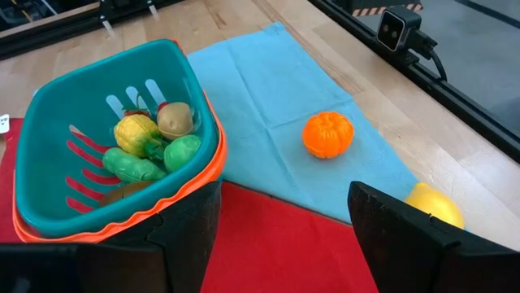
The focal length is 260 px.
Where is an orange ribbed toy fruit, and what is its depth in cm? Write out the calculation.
Position in the image: (327, 137)
Edges: (316, 156), (338, 113)
Apparent size = √((338 - 316)² + (156 - 113)²) = 48 px
Real size ≈ 5.2 cm
Distance = focal length × real size / apparent size = 260 × 5.2 / 48 = 28.2 cm
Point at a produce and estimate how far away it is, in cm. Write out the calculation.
Position in the image: (181, 150)
Edges: (165, 164), (198, 136)
Apparent size = √((198 - 165)² + (164 - 136)²) = 43 px
Real size ≈ 4.4 cm
Distance = focal length × real size / apparent size = 260 × 4.4 / 43 = 26.6 cm
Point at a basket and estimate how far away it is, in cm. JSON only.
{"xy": [63, 181], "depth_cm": 24.6}
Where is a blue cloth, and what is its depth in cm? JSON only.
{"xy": [266, 84], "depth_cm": 38.4}
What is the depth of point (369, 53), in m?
0.40
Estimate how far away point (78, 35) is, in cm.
59.9
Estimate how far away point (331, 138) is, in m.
0.26
